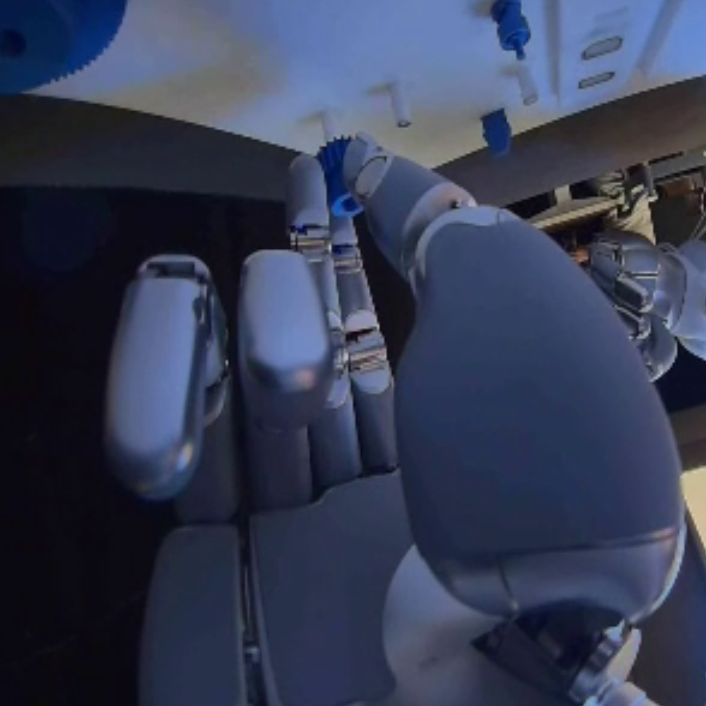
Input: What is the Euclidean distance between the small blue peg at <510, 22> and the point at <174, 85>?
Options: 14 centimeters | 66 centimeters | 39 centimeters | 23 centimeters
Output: 14 centimeters
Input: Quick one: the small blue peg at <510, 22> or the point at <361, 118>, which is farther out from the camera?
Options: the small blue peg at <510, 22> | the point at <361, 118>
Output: the point at <361, 118>
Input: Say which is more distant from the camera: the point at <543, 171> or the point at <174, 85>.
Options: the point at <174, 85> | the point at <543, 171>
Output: the point at <543, 171>
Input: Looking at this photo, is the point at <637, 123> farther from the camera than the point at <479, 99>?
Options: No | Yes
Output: Yes
